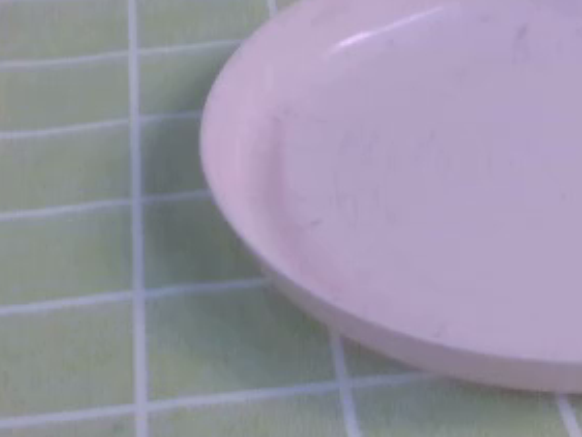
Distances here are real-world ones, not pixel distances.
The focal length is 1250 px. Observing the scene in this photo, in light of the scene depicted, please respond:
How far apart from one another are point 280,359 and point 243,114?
9.0 centimetres

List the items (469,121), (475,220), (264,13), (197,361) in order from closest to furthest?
(197,361) < (475,220) < (469,121) < (264,13)

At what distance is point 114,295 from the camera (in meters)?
0.322

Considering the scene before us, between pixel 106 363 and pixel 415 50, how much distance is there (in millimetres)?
153

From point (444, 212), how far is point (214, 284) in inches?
2.55

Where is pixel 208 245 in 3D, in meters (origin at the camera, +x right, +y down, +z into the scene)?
(-0.022, 0.007, 0.335)

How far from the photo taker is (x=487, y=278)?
314 millimetres

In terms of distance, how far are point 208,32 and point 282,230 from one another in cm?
11.4

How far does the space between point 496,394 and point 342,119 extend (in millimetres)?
114

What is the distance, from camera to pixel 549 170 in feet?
1.134

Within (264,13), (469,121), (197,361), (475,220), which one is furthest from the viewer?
(264,13)

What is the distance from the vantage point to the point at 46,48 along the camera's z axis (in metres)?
0.419

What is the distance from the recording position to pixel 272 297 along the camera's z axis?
12.49 inches

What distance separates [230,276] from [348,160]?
0.179 feet

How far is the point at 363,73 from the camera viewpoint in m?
0.389

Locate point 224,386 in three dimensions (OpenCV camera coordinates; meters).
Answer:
(-0.016, 0.040, 0.294)

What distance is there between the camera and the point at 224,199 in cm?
31.9

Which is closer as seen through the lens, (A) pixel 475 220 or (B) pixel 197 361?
(B) pixel 197 361

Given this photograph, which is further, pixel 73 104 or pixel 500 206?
pixel 73 104

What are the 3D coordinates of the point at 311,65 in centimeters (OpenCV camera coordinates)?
(0.6, -4.7, 38.6)

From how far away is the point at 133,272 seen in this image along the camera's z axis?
0.329m

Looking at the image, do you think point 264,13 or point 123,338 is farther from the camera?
point 264,13

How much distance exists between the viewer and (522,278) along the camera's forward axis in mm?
313
